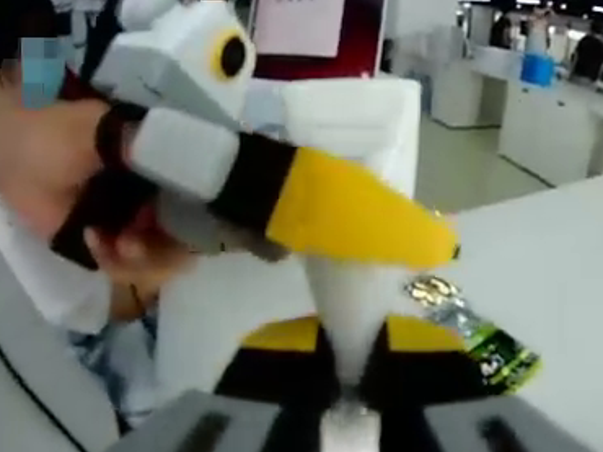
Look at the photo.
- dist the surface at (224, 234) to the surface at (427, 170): 2740 mm.
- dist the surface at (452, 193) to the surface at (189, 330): 2266 mm.
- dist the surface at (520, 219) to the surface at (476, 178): 2140 mm.
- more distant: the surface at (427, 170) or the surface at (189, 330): The surface at (427, 170).
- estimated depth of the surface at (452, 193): 2281 mm.
